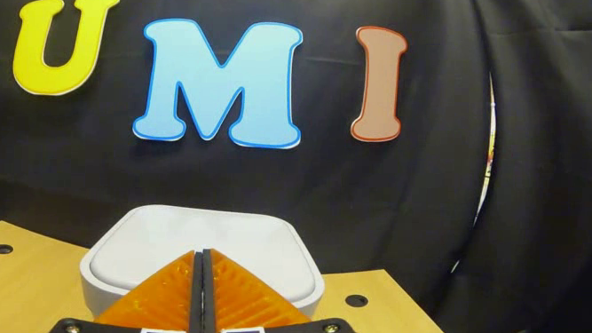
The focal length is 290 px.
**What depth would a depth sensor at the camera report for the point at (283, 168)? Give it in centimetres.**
Roughly 60.4cm

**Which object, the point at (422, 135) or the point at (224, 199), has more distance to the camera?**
The point at (422, 135)

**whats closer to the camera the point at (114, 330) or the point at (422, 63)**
The point at (114, 330)

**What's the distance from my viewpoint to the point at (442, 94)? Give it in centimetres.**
Roughly 66.6cm

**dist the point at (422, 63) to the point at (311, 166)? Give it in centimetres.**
Roughly 41.5cm

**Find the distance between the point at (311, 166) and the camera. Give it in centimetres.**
Roughly 62.4cm

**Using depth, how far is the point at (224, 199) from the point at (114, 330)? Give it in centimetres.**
Roughly 54.7cm

